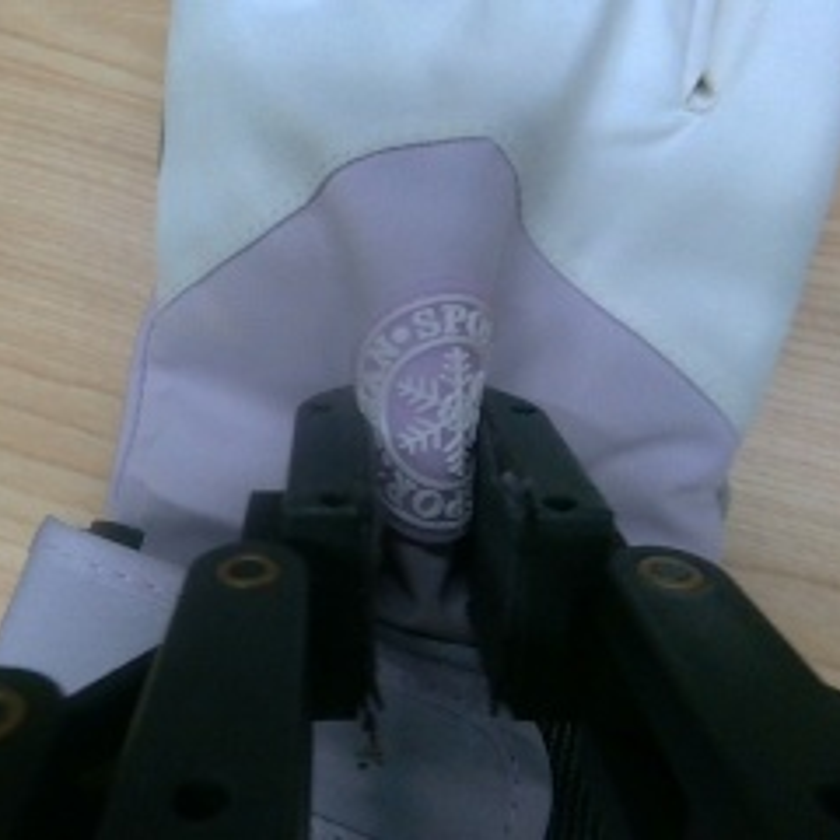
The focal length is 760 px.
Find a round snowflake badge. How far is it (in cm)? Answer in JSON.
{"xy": [425, 344], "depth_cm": 8.7}
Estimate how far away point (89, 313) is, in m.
0.18
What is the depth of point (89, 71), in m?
0.20
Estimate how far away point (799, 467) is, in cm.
15.9
